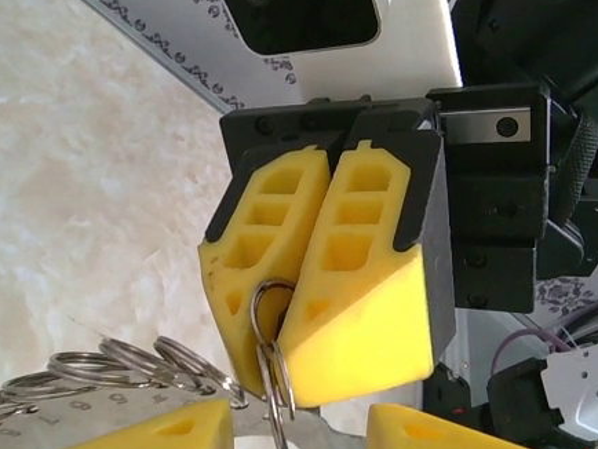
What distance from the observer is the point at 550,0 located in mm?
198

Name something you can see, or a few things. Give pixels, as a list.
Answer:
- keyring (72,415)

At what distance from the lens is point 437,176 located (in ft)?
0.419

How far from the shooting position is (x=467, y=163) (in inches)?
6.40

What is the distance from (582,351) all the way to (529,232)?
368 mm

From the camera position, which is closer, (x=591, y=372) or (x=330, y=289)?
(x=330, y=289)

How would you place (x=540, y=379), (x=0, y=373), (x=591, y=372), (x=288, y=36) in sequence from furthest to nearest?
1. (x=540, y=379)
2. (x=591, y=372)
3. (x=0, y=373)
4. (x=288, y=36)

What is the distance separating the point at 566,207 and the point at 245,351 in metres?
0.175

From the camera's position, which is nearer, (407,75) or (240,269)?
(240,269)

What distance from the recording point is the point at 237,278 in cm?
12.3

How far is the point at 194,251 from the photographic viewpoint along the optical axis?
0.483m

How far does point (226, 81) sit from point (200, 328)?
14.34 inches

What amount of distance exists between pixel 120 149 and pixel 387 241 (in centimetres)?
41.8

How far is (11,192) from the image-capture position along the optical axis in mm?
396

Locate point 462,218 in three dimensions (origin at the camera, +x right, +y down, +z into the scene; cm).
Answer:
(5.0, -0.2, 16.5)

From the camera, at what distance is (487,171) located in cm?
16.1

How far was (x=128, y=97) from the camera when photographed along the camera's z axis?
1.741 ft

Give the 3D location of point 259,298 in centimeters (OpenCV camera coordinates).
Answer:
(-0.9, 1.6, 11.8)
